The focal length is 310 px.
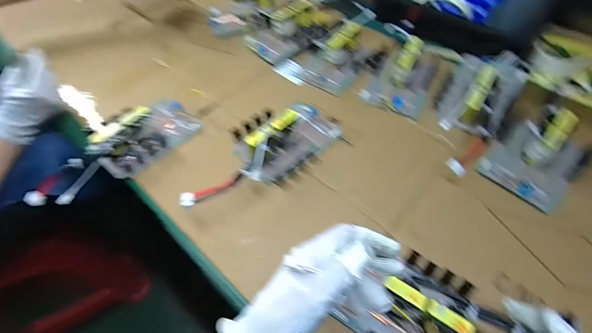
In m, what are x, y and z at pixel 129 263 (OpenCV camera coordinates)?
(-0.564, 0.328, 1.059)

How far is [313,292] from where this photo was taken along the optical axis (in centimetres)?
23.1

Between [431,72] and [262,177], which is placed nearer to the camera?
[262,177]

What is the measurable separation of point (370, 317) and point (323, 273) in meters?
0.182

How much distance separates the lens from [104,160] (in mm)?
493

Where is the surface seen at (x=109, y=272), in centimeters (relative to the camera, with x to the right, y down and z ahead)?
(-62.5, 35.3, 104.4)

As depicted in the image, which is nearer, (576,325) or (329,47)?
(576,325)

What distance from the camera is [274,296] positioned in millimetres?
241

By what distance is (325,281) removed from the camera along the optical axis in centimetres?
23.5

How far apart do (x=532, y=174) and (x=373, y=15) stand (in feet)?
1.461

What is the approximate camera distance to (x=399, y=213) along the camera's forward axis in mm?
464

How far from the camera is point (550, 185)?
49.1cm

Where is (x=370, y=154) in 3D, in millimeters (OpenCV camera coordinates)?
(126, -20, 523)

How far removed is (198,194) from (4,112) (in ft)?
1.284

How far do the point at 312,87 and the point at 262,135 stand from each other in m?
0.211

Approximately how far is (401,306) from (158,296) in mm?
976

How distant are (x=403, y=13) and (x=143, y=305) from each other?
3.826 ft

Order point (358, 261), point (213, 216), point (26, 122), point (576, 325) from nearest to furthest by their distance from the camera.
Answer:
point (358, 261) → point (576, 325) → point (213, 216) → point (26, 122)

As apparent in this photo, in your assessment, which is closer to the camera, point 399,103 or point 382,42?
point 399,103

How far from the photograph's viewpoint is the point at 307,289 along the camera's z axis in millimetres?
232

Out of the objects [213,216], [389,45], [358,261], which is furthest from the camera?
[389,45]

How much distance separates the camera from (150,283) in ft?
3.520

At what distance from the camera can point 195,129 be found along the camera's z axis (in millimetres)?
560
